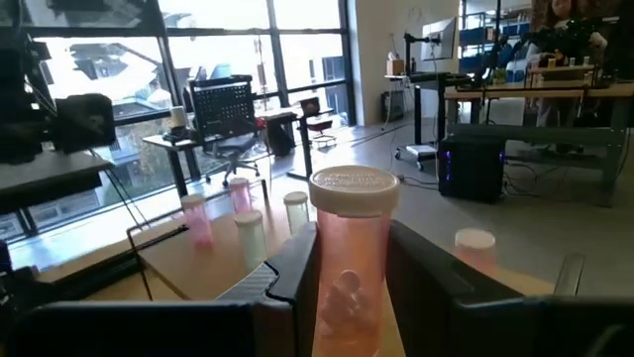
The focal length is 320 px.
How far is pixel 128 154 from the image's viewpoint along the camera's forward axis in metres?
3.39

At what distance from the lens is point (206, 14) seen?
12.367ft

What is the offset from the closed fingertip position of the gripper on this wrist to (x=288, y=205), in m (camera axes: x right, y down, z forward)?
(-0.047, 0.010, 0.229)

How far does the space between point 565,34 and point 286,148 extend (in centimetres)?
300.4

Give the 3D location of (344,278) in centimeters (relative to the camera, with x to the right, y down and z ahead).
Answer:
(0.6, 3.0, 9.7)

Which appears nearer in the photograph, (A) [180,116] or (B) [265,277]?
(B) [265,277]

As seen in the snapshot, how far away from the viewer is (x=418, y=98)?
3672 millimetres

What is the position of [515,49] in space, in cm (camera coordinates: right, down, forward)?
(175.8, -118.6, 291.3)

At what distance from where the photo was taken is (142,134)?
3.45 meters

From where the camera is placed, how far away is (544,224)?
2.17 meters

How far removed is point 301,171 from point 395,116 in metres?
2.82

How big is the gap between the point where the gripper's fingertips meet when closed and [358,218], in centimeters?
1.8

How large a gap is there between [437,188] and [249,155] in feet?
7.44

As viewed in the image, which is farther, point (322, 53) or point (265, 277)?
point (322, 53)

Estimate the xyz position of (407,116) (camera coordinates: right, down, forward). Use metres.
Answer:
(1.510, -1.116, 5.768)

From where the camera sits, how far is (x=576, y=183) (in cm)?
266.8

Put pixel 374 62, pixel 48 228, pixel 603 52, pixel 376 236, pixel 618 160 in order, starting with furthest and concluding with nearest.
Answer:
pixel 374 62 > pixel 48 228 > pixel 603 52 > pixel 618 160 > pixel 376 236

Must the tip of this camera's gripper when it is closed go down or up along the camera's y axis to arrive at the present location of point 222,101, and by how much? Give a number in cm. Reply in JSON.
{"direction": "up", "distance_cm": 56.6}

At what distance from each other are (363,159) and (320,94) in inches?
69.66

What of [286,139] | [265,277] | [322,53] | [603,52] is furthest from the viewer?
[322,53]

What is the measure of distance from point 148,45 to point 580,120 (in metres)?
4.15

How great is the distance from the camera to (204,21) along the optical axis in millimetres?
3764

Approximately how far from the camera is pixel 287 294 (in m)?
0.06

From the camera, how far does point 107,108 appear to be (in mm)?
358

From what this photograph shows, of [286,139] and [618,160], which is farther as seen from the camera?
[286,139]

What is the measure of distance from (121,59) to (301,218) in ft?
12.43

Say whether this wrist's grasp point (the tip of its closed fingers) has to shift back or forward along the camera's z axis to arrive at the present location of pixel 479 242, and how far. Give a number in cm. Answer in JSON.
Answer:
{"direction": "forward", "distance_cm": 11.4}
